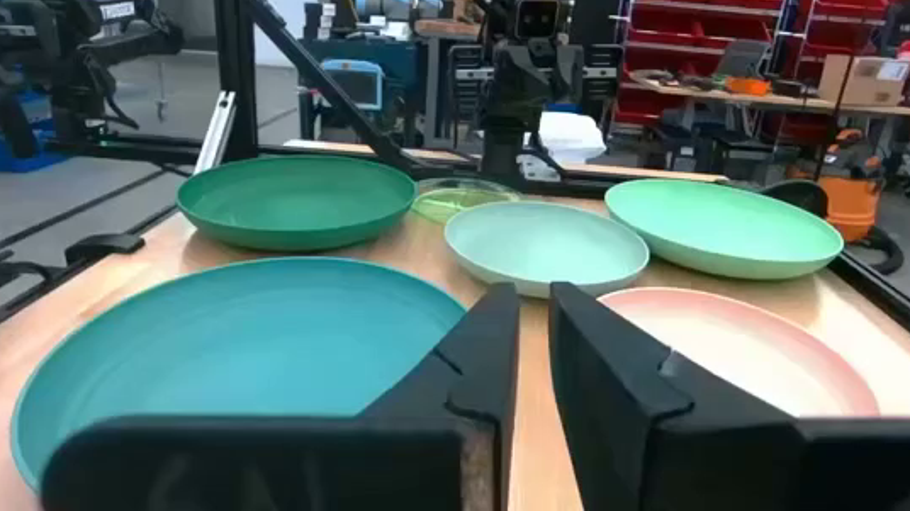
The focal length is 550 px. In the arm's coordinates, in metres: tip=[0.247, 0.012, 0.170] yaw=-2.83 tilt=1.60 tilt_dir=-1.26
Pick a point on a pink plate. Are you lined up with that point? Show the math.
Pink plate: at (751, 347)
Spot straight below the gripper: below the picture
Offset right in the picture ≈ 0.217 m
Offset up in the picture ≈ 0.269 m
Picture right, in the arm's axes = (cos(yaw), sin(yaw)) = (cos(-2.83), sin(-2.83)) = (-0.952, -0.307)
Picture up, in the arm's axes = (-sin(yaw), cos(yaw)) = (0.307, -0.952)
Move = offset right × picture right + offset up × picture up = 0.217 × (-0.952, -0.307) + 0.269 × (0.307, -0.952) = (-0.124, -0.323) m
Target = tip + move = (0.247, 0.012) + (-0.124, -0.323) = (0.123, -0.311) m
Length of the move = √((-0.124)² + (-0.323)²) = 0.346 m
Lined up (within 0.02 m)? 0.346 ≥ 0.02, so no
